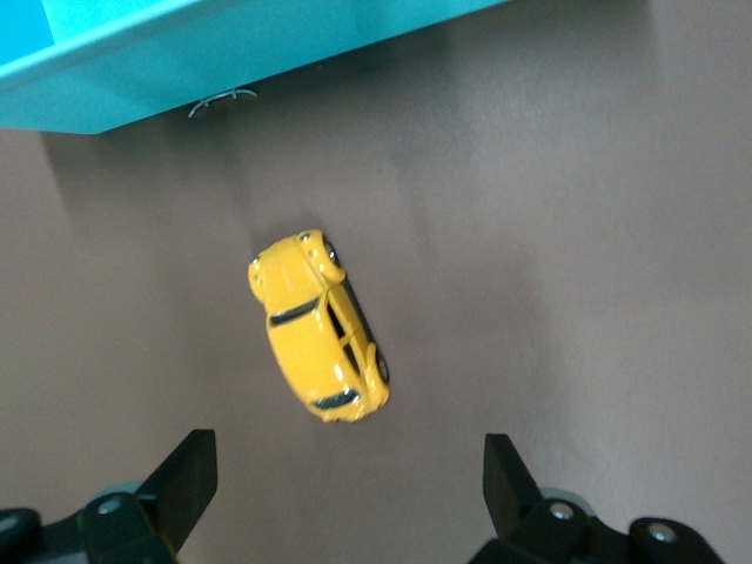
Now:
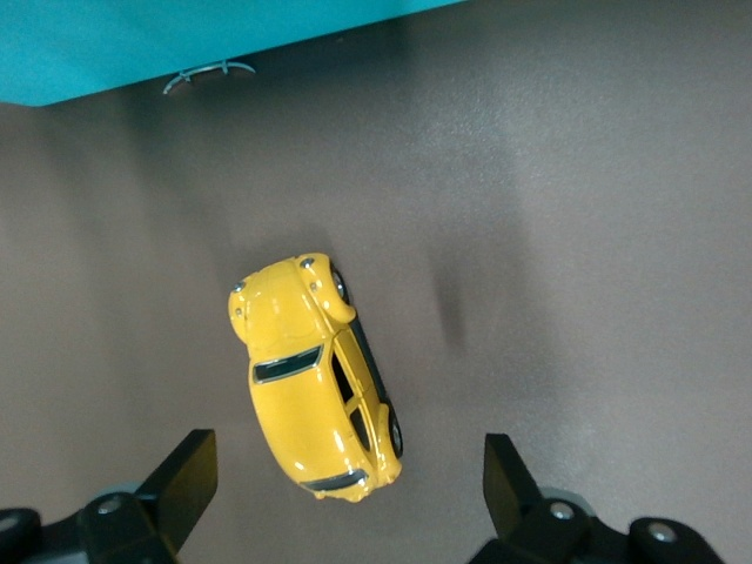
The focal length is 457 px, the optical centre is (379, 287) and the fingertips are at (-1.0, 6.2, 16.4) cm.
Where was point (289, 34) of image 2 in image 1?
[284, 64]
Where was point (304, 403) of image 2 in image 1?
[307, 340]
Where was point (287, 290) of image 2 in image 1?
[291, 259]
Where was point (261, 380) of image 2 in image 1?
[275, 325]
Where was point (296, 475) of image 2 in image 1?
[306, 397]
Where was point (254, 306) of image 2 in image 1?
[267, 272]
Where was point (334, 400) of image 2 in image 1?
[330, 336]
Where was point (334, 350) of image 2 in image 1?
[328, 300]
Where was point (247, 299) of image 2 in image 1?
[261, 267]
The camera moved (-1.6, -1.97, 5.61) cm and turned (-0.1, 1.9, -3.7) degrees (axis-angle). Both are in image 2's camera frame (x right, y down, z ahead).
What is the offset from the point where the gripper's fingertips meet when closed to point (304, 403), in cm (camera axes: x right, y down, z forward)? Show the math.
Same point in image 1: (307, 340)
Lens distortion: small
With the camera's turn undone = (307, 340) rotated by (0.1, -1.9, 3.7) degrees = (288, 334)
Shift in y = 334 - 403 = -69 px
Pixels from centre = 334 - 287 = 47 px
Depth = (focal length · move down - pixels from centre · move ahead) / shift = (457 · (-1.97) - 47 · 5.61) / (-69) = (-900.29 - 263.67) / (-69) = -1163.96 / (-69) = 16.9 cm
Right of the camera = (x - centre x) · depth / focal length = (304 - 379) · 16.9 / 457 = -2.8 cm
Down from the camera = (y - centre y) · depth / focal length = (403 - 287) · 16.9 / 457 = 4.3 cm
Offset = (right, down, depth) - fingertips = (-2.8, 4.3, 16.9) - (-1.0, 6.2, 16.4) = (-1.8, -1.9, 0.5) cm
Between the fingers? no
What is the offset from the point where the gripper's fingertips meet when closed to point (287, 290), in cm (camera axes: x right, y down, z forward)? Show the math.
Same point in image 1: (291, 259)
Lens distortion: small
With the camera's turn undone = (291, 259) rotated by (0.1, -1.9, 3.7) degrees = (277, 252)
Shift in y = 252 - 290 = -38 px
Pixels from centre = 252 - 287 = -35 px
Depth = (focal length · move down - pixels from centre · move ahead) / shift = (457 · (-1.97) - (-35) · 5.61) / (-38) = (-900.29 - (-196.35)) / (-38) = -703.94 / (-38) = 18.5 cm
Right of the camera = (x - centre x) · depth / focal length = (287 - 379) · 18.5 / 457 = -3.7 cm
Down from the camera = (y - centre y) · depth / focal length = (290 - 287) · 18.5 / 457 = 0.1 cm
Offset = (right, down, depth) - fingertips = (-3.7, 0.1, 18.5) - (-1.0, 6.2, 16.4) = (-2.7, -6.1, 2.1) cm
Between the fingers? no
